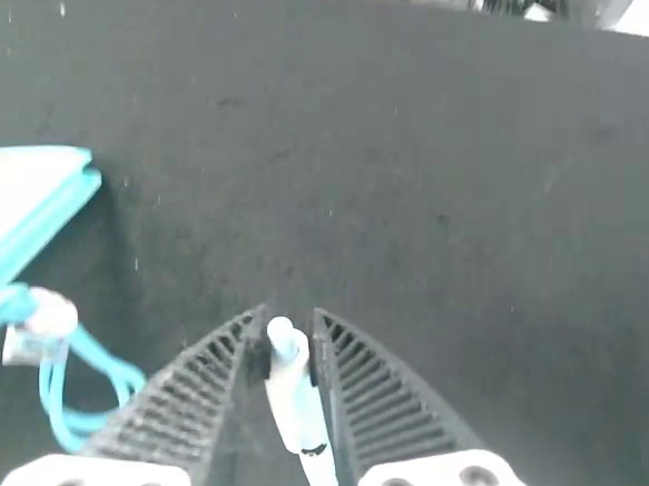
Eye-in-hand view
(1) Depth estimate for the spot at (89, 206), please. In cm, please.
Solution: 30.6cm.
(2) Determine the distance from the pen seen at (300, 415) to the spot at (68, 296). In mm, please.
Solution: 206mm.
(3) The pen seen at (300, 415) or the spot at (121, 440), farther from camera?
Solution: The pen seen at (300, 415).
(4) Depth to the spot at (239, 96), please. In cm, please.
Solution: 33.8cm.
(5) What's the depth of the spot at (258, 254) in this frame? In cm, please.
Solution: 29.7cm.
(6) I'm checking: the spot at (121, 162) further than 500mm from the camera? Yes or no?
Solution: No.
